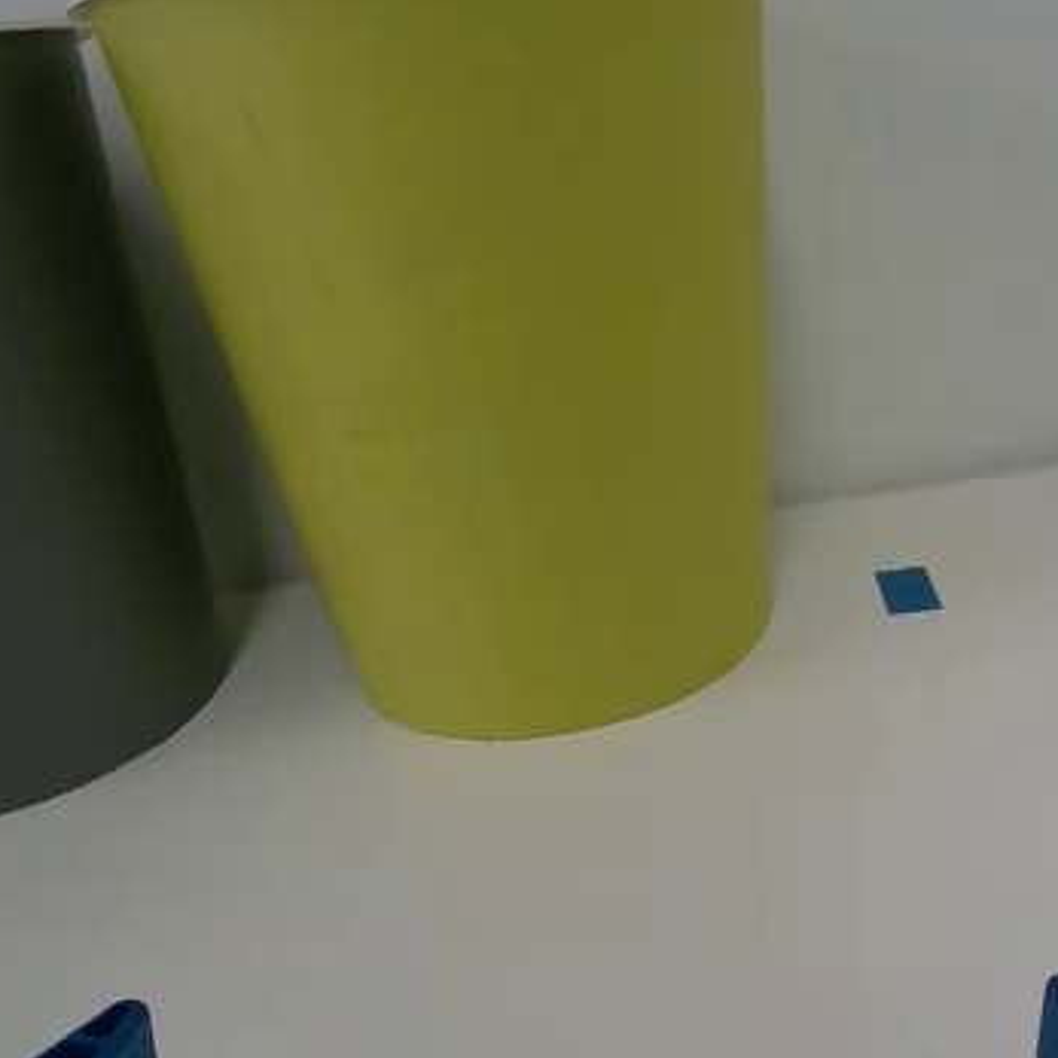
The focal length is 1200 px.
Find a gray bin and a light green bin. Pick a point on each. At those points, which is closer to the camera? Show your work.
Gray bin: pixel (7, 428), depth ≈ 36.4 cm
Light green bin: pixel (495, 309), depth ≈ 32.3 cm
Compare the depths: 32.3 < 36.4
Closer to the camera: light green bin
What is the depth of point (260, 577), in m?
0.560
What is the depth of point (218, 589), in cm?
56.0
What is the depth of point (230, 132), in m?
0.305
